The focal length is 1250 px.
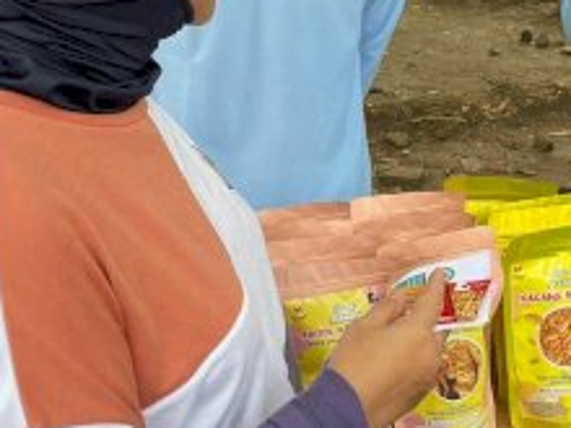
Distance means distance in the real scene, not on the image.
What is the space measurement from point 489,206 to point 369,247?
195mm

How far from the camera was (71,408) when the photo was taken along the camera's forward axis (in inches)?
39.6

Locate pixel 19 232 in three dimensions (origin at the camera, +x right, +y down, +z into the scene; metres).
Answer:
(-0.20, 0.01, 1.00)

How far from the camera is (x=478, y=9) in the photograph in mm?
8862

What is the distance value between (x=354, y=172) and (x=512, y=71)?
5.21 metres

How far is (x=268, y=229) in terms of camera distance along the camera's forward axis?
1712 millimetres

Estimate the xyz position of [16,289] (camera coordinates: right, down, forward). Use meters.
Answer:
(-0.20, 0.06, 1.00)

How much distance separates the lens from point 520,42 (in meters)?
7.94

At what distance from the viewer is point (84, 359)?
102 centimetres

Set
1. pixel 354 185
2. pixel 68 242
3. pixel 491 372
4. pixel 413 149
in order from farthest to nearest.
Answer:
pixel 413 149 > pixel 354 185 > pixel 491 372 > pixel 68 242

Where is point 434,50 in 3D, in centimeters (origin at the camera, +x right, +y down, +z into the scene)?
(94, -104, 785)

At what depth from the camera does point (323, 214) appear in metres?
1.77

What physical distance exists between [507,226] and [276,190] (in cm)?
74

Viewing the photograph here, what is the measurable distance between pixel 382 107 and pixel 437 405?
535 centimetres

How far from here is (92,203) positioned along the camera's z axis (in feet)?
3.42

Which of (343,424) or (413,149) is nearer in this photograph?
(343,424)

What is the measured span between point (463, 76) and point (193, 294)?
640 cm

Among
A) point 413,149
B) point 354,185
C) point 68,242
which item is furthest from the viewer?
point 413,149

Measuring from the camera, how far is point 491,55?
769 cm

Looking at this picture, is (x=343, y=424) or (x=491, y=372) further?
(x=491, y=372)

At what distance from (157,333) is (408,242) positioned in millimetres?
547

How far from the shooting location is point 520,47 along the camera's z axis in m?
7.83

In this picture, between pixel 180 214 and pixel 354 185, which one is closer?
pixel 180 214
